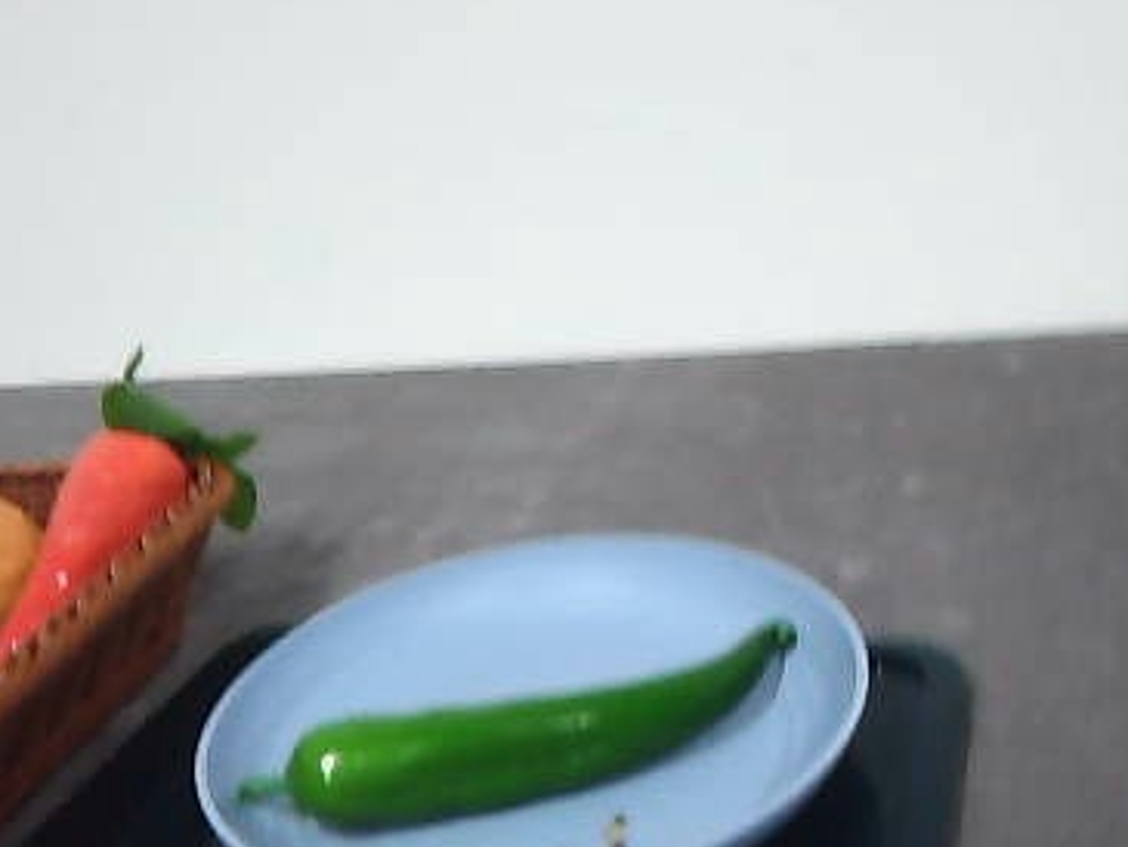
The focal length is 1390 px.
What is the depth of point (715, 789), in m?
0.39
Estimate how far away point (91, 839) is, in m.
0.42
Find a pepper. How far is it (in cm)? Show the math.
Position in the image: (520, 740)
Endpoints: (240, 802), (759, 687)
Size in pixels = sqrt((759 - 240)**2 + (802 - 687)**2) = 532 px
Actual size ~ 15.7 cm
Distance from the camera = focal length * actual size / size in pixels = 1390 * 15.7 / 532 = 41.0 cm
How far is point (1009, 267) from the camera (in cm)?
69.5
